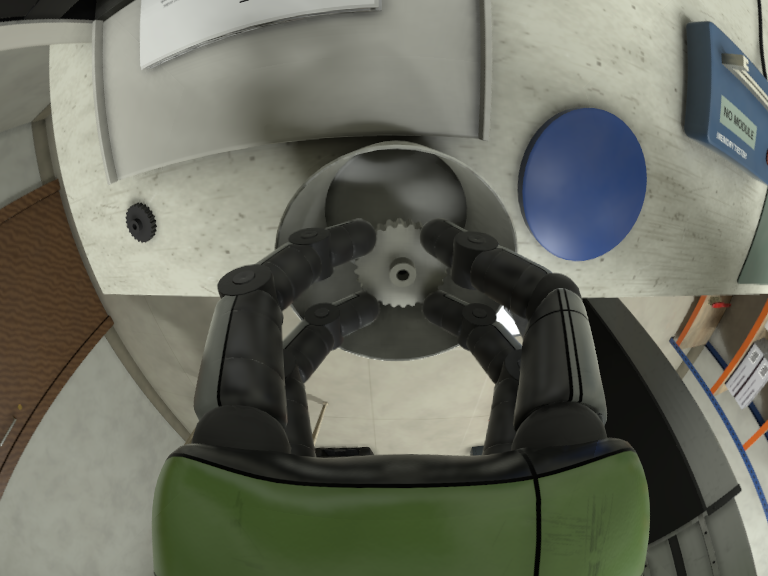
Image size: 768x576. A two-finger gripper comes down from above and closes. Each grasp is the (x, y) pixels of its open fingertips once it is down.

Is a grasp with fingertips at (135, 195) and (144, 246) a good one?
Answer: Yes

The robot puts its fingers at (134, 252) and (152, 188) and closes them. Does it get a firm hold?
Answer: Yes

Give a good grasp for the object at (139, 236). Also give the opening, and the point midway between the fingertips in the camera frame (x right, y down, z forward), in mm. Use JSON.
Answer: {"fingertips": [[129, 193], [155, 249]], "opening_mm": 57, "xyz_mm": [-210, -58, 193]}

